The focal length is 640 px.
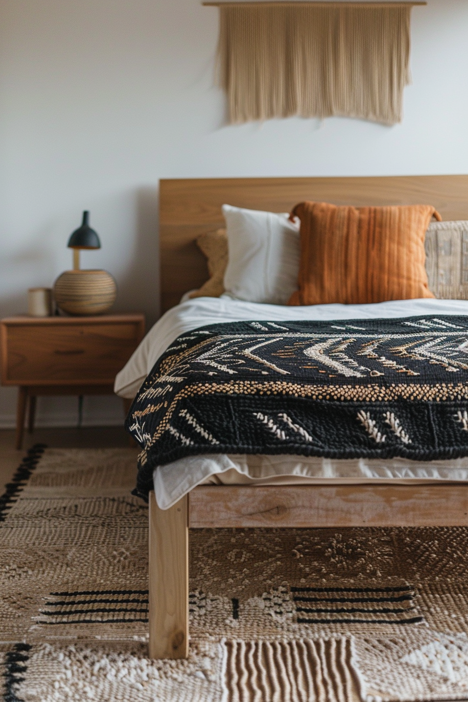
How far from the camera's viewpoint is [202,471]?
1.19m

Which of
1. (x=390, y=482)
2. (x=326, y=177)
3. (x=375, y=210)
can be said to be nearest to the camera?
(x=390, y=482)

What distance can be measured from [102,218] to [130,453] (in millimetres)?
1153

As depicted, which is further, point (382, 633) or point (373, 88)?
point (373, 88)

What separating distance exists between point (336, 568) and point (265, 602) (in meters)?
0.25

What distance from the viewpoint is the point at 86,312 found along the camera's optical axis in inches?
109

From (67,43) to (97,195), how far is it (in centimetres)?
69

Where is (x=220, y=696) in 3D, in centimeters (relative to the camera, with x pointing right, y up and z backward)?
(-2, -62, -114)

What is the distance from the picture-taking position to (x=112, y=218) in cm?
305

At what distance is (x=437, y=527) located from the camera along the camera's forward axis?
1.82 m

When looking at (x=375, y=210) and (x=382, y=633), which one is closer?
(x=382, y=633)

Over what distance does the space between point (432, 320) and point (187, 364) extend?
2.81 ft

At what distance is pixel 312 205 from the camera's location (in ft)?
8.45

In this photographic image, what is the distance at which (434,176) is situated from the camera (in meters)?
2.95

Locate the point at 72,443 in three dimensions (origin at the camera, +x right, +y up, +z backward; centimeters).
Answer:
(-72, -41, -284)

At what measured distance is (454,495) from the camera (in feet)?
4.10

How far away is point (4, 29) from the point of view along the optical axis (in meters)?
2.91

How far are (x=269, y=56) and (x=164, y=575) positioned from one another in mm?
2527

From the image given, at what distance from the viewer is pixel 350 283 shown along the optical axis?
8.00ft

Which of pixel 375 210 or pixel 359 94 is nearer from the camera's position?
pixel 375 210

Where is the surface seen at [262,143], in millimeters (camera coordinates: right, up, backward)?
(135, 984, -3020)

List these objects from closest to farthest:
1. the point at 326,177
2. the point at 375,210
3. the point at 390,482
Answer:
the point at 390,482
the point at 375,210
the point at 326,177

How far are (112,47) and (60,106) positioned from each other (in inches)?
14.3
